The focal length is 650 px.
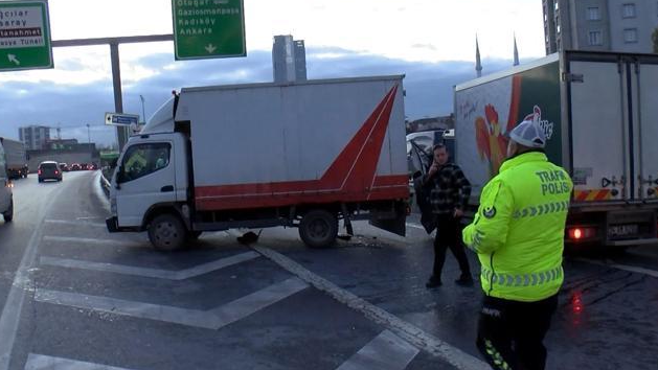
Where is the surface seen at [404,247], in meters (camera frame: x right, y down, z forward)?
(1.38, 1.14, 11.91)

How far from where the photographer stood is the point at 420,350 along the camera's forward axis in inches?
226

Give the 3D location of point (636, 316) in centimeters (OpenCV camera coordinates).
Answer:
(315, 134, 657)

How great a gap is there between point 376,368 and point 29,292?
543cm

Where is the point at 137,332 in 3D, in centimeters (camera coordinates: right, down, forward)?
(-191, 148, 663)

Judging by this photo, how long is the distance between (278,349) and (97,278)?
4.53m

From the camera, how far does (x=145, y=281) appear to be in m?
9.27

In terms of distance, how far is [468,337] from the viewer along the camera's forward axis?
6.06m

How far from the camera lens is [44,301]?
8.08 m

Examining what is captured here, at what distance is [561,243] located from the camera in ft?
12.0

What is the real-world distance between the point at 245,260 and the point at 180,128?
2.94 metres

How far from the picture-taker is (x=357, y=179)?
11754mm

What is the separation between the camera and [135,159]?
11.8 m

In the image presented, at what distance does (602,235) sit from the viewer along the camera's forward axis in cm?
913

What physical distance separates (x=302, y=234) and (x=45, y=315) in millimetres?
5252

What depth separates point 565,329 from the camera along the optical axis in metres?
6.19

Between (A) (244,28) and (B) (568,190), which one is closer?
(B) (568,190)

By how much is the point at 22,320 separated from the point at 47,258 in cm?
444

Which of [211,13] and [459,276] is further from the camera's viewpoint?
[211,13]

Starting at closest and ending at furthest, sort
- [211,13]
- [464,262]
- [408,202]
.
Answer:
[464,262]
[408,202]
[211,13]

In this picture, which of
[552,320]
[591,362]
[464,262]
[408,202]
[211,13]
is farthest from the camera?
[211,13]

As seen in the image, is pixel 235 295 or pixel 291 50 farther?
pixel 291 50

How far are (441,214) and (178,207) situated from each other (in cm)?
571
